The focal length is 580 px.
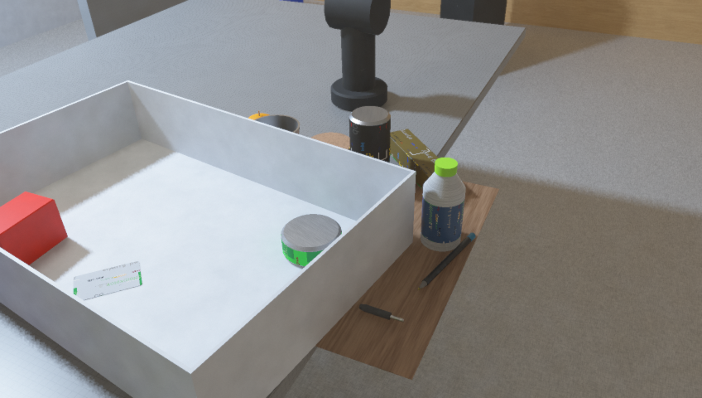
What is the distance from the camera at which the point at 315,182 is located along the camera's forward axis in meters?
0.896

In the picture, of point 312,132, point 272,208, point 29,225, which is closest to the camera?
point 29,225

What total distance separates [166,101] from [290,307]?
55.9cm

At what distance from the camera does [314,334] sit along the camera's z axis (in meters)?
0.678

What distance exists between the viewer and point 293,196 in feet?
3.096

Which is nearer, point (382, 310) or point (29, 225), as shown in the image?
point (382, 310)

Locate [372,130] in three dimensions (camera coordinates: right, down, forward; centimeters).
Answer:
(3.4, -10.6, 90.1)

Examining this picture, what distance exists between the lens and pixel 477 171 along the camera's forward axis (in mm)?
2434

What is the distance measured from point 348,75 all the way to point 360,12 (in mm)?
141

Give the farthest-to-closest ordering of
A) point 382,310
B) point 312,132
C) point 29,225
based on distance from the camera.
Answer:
point 312,132, point 29,225, point 382,310

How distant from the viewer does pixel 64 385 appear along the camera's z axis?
2.131 ft

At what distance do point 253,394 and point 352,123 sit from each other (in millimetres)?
455

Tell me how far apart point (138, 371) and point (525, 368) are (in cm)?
124.7

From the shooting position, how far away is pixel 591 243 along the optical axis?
2020 mm

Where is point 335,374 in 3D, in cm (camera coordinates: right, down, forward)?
(-4.2, 47.5, 158.0)

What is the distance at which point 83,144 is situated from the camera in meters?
1.024

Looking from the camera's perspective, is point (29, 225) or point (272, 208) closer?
point (29, 225)

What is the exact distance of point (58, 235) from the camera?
0.852 metres

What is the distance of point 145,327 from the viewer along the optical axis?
0.712 meters

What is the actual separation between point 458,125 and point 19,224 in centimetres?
77.5

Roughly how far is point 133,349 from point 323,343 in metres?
0.220

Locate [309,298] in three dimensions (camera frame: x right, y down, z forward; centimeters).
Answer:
(-4.6, 10.9, 64.0)

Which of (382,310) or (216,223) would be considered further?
(216,223)
